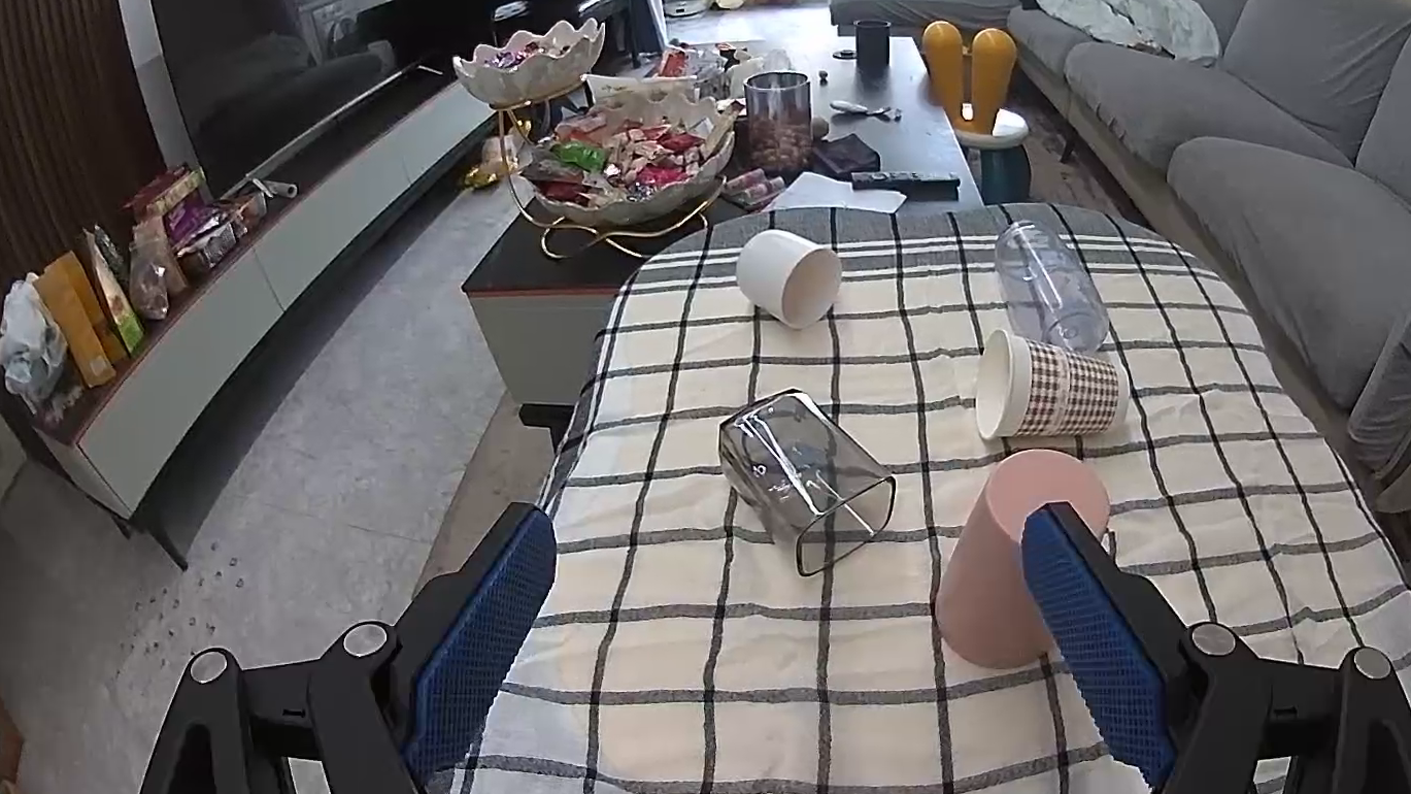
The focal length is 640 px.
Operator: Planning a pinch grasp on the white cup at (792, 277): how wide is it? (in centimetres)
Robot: 8.5 centimetres.
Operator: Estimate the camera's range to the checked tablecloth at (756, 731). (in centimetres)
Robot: 27.1 centimetres.
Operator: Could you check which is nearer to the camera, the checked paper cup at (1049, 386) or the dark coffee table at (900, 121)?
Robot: The checked paper cup.
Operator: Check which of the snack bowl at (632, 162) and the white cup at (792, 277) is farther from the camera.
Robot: The snack bowl.
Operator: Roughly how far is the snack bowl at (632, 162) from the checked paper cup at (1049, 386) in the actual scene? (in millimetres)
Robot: 609 millimetres.
